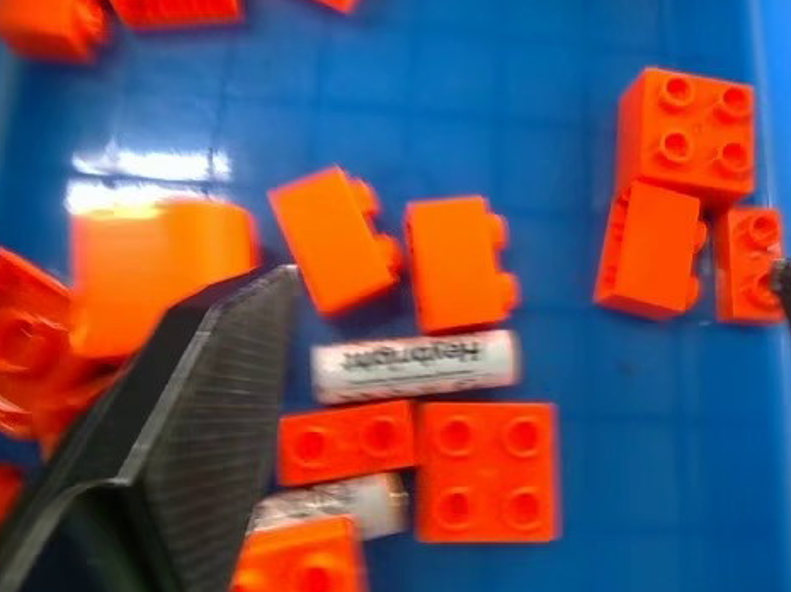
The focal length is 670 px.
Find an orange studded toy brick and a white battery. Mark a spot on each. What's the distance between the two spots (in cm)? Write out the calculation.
Orange studded toy brick: at (487, 475), depth ≈ 14.3 cm
White battery: at (400, 368), depth ≈ 14.6 cm
Difference across the image ≈ 2.9 cm
Depth difference = 14.6 - 14.3 = 0.3 cm
Straight-line distance = √(difference across the image² + depth difference²) = √(2.9² + 0.3²) = 2.9 cm
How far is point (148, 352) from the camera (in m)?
0.071
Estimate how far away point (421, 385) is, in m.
0.147
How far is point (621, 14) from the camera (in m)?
0.194
